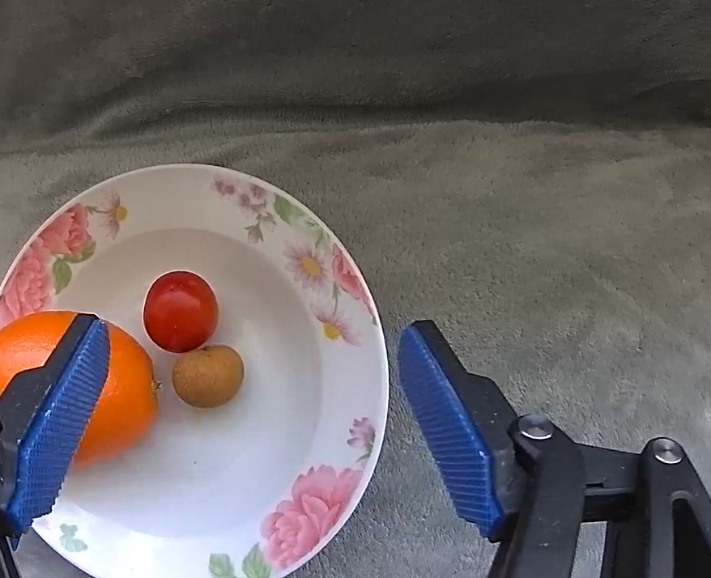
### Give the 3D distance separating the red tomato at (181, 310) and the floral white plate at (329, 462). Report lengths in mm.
79

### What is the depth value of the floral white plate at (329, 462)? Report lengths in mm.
173

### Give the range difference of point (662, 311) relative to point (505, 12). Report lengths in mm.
28

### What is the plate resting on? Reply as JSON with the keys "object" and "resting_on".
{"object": "plate", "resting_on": "grey fabric"}

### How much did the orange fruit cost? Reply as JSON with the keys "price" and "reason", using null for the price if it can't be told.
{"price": null, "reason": "The photo doesn't show what the fruit cost."}

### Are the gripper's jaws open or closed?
The gripper's jaws are open.

